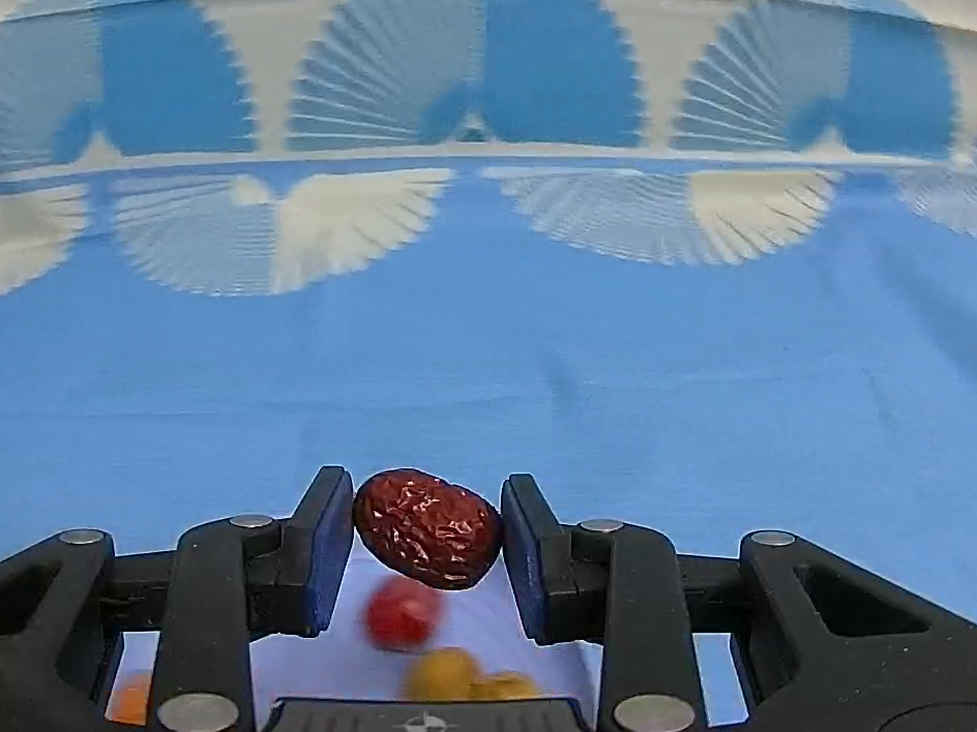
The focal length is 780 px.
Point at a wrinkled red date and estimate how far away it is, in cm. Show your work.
Position in the image: (425, 527)
Endpoints: (354, 501), (496, 555)
Apparent span = √((496 − 354)² + (555 − 501)²) = 152 px
Actual span ≈ 2.6 cm
Distance = focal length × actual span / apparent span = 780 × 2.6 / 152 = 13.3 cm
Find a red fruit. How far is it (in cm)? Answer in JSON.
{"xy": [403, 611], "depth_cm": 28.4}
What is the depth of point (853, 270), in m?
0.464
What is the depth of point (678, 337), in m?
0.433
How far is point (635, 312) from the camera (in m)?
0.456
